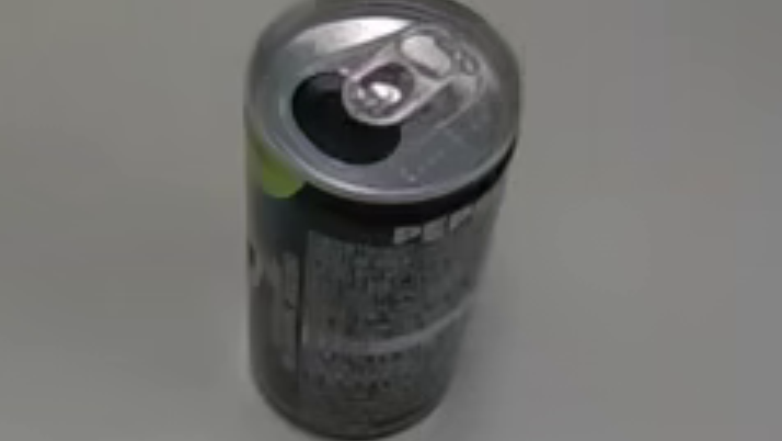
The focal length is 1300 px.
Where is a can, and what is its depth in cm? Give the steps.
Position in the image: (376, 159)
Edge pixels: (251, 210), (494, 210)
Size in the image = 494 - 251 = 243 px
Physical size: about 4.7 cm
Distance = focal length * physical size / size in the image = 1300 * 4.7 / 243 = 25.1 cm
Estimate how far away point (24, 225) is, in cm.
35.0
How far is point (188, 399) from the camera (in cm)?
32.4
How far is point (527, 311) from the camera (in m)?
0.336
